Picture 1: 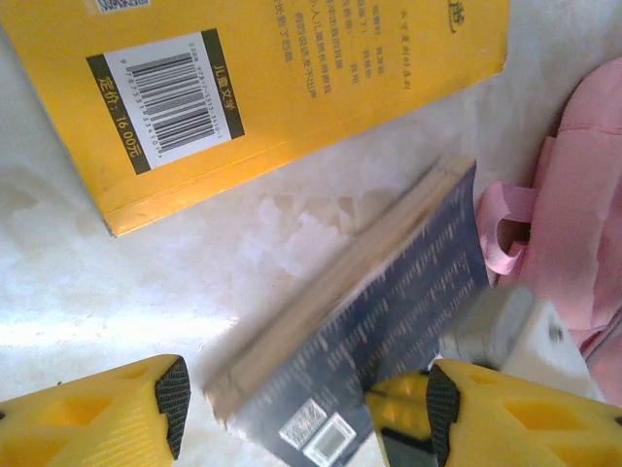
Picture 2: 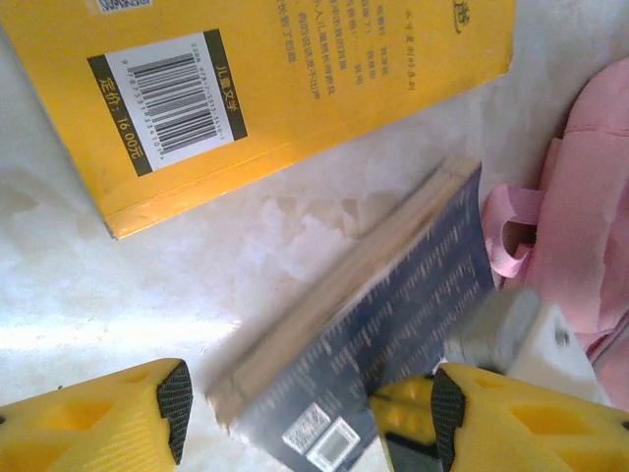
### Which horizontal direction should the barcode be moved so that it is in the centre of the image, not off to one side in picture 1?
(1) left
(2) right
2

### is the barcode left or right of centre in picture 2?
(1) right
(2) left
2

